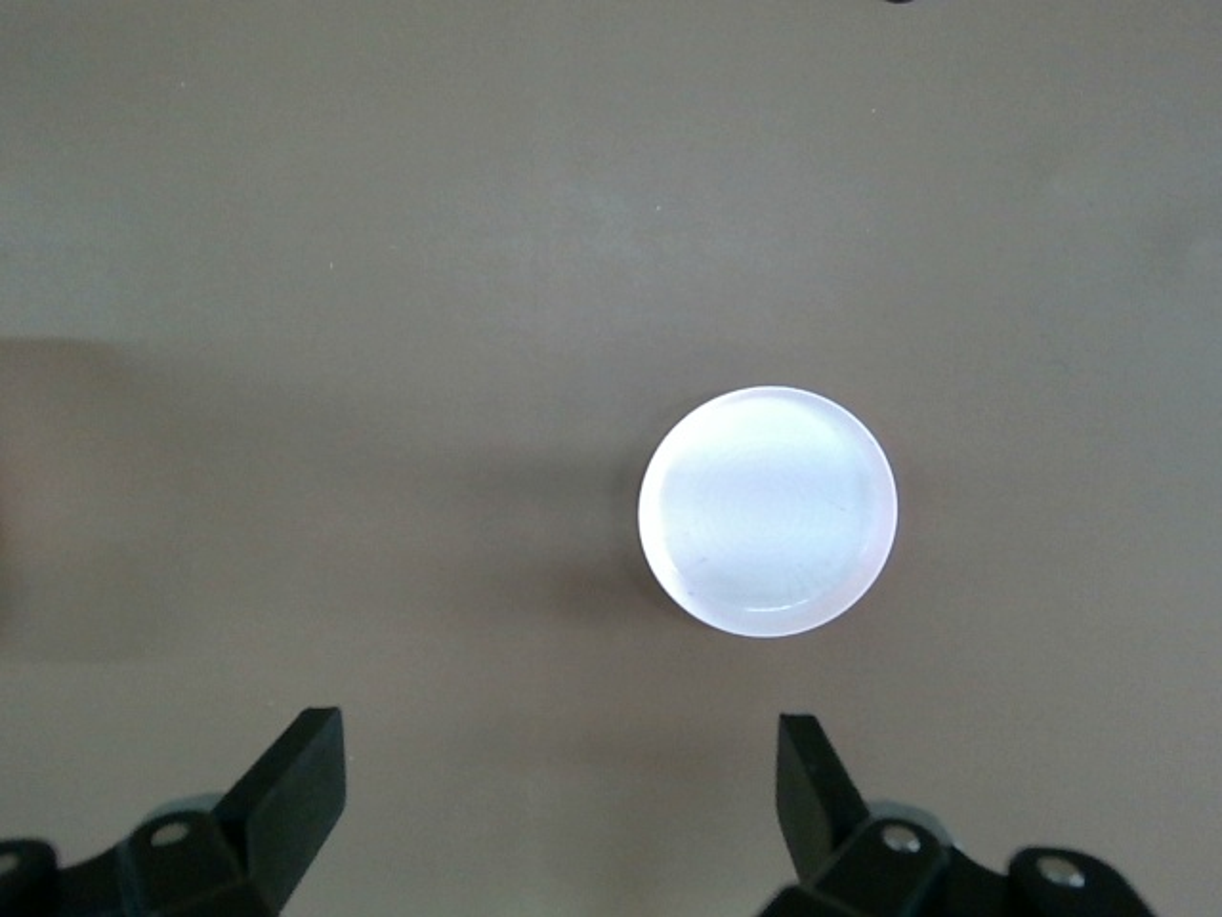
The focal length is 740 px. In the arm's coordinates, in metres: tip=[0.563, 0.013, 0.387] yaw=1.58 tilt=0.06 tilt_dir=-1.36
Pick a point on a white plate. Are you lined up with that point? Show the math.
White plate: at (768, 512)
Going straight down, the gripper lands at: (627, 474)
Error right in the picture ≈ 0.104 m
Error up in the picture ≈ -0.029 m
Picture right, in the arm's axes = (cos(yaw), sin(yaw)) = (cos(1.58), sin(1.58)) = (-0.009, 1.000)
Picture up, in the arm's axes = (-sin(yaw), cos(yaw)) = (-1.000, -0.009)
Move = error right * picture right + error up * picture up = 0.104 * (-0.009, 1.000) + (-0.029) * (-1.000, -0.009) = (0.028, 0.104) m
Goal = tip + move = (0.563, 0.013) + (0.028, 0.104) = (0.591, 0.117) m
Distance to move = sqrt(0.028^2 + 0.104^2) = 0.108 m
Lined up (within 0.02 m)? 0.108 >= 0.02, so no
